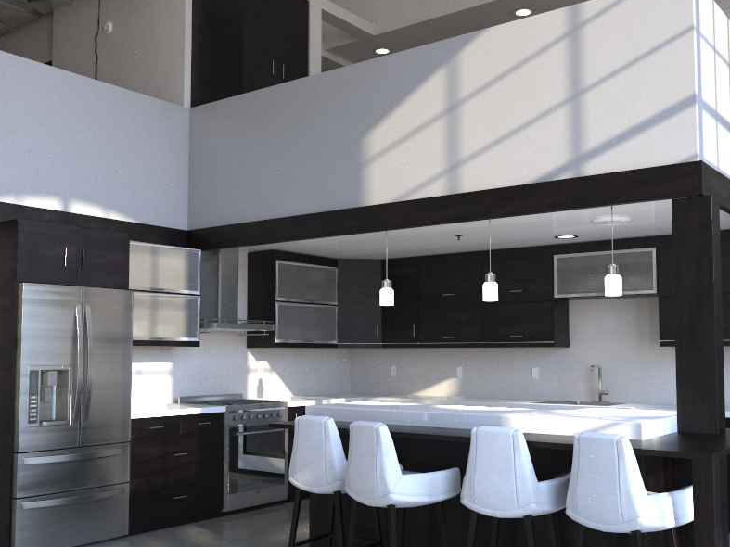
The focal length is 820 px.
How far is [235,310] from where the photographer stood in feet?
23.9

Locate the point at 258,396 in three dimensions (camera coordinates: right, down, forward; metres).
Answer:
(-1.02, 1.18, 7.88)

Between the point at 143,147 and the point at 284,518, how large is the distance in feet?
10.8

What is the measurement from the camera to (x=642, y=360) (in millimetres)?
7071

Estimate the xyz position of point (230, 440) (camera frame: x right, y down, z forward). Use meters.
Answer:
(-1.09, 1.36, 6.66)

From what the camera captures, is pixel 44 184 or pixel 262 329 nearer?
pixel 44 184

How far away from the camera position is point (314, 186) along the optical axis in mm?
6414

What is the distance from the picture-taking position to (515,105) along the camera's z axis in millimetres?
5401

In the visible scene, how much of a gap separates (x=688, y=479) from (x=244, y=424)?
3606 mm

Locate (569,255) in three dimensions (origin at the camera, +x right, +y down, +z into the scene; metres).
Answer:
(1.79, -0.16, 7.19)

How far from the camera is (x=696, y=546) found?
3574 millimetres

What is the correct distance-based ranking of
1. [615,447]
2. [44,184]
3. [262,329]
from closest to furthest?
[615,447] < [44,184] < [262,329]

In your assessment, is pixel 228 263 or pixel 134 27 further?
pixel 134 27

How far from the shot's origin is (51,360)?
542 cm

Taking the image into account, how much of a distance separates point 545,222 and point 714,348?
1.90 m

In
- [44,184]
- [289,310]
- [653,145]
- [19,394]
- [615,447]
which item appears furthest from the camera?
[289,310]

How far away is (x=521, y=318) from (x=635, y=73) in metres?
2.98

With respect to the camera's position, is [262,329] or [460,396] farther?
[460,396]

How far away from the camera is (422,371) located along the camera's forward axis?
844cm

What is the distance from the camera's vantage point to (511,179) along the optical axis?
537cm

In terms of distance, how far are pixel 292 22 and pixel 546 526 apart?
515 centimetres

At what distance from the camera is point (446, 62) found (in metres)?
5.75

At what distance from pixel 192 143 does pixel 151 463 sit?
287 centimetres
